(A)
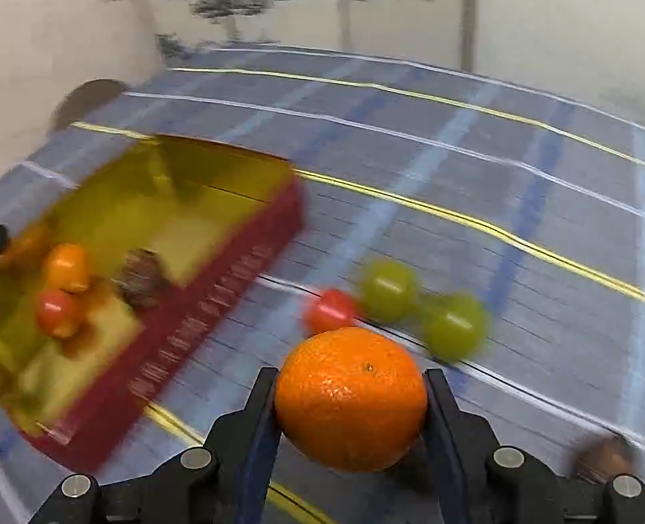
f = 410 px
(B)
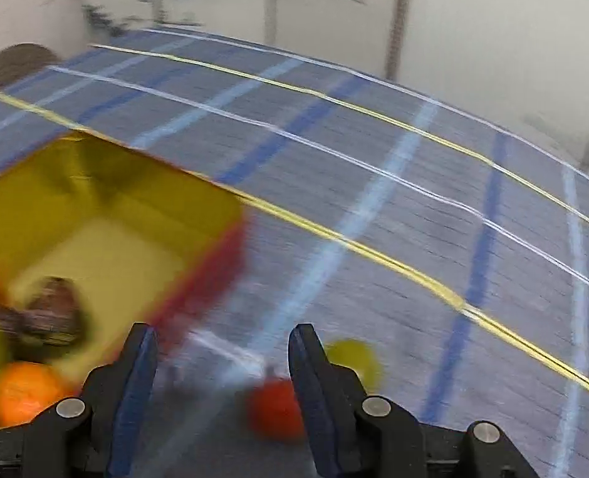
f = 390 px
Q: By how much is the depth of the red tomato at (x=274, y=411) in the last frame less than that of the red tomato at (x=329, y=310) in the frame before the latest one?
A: 5.3 centimeters
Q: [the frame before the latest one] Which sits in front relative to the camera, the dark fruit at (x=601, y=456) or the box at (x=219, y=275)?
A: the dark fruit
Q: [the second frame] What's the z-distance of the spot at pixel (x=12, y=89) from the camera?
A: about 43.1 centimeters
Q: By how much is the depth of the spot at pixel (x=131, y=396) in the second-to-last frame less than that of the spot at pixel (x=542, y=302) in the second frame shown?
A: 5.9 centimeters
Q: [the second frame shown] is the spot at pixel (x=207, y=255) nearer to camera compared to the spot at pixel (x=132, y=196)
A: yes
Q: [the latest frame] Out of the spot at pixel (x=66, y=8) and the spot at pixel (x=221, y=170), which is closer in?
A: the spot at pixel (x=221, y=170)
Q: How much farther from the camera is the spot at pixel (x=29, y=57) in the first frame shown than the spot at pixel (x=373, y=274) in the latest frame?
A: 93.8 centimeters
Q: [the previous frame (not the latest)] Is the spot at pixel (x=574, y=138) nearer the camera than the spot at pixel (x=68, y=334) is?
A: no
